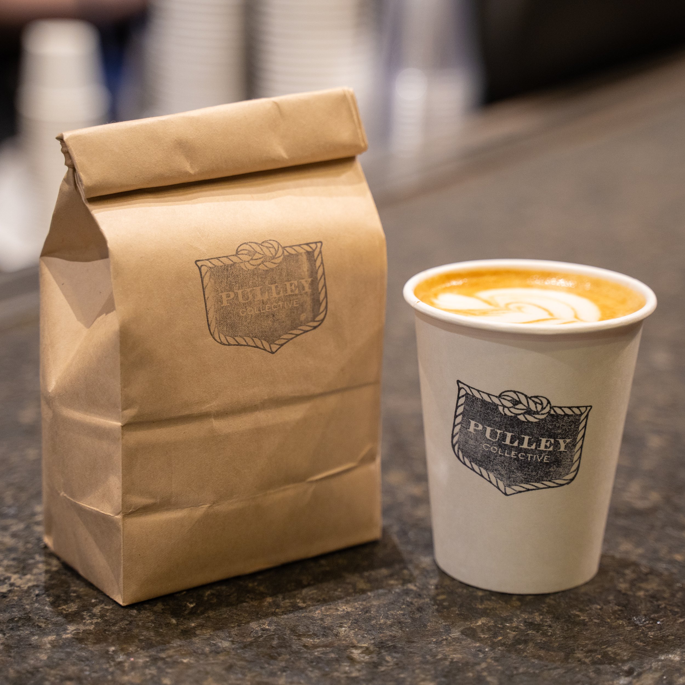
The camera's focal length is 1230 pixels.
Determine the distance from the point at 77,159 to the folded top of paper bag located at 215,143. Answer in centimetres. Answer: Approximately 4.5 cm.
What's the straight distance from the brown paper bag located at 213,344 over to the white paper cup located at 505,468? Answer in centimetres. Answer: Approximately 10.0 cm.
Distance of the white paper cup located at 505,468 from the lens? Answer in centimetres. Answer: Approximately 39.1 cm.
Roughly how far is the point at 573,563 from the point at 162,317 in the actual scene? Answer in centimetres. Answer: Approximately 15.8 cm.
